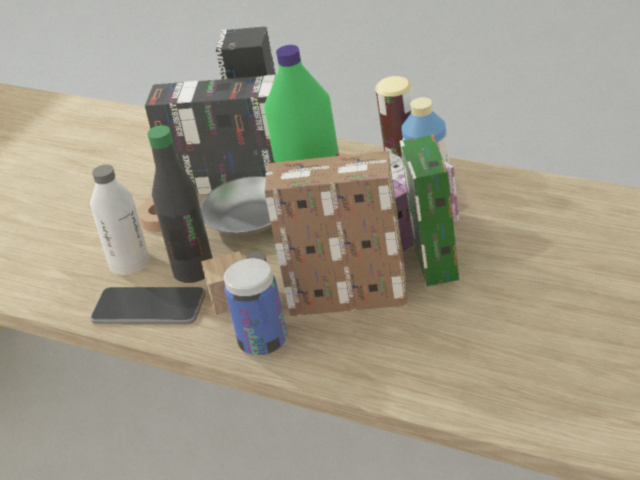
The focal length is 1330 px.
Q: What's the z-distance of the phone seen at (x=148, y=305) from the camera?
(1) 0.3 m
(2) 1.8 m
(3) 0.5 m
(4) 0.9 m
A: 2
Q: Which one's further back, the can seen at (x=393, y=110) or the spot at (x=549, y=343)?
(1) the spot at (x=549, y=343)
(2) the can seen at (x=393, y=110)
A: 2
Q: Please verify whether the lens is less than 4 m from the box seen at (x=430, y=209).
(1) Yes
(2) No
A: 1
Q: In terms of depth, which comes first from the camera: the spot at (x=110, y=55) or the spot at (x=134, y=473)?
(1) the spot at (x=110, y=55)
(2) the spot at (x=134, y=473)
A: 2
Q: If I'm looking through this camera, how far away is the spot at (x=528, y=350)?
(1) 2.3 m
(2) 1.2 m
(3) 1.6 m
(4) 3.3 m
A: 3
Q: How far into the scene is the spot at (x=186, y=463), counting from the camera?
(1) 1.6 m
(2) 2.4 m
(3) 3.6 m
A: 2
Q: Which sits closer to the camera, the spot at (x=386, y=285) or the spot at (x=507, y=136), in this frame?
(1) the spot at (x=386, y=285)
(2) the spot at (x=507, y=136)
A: 1
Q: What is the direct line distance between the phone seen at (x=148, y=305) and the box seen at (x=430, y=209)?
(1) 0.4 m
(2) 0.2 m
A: 1
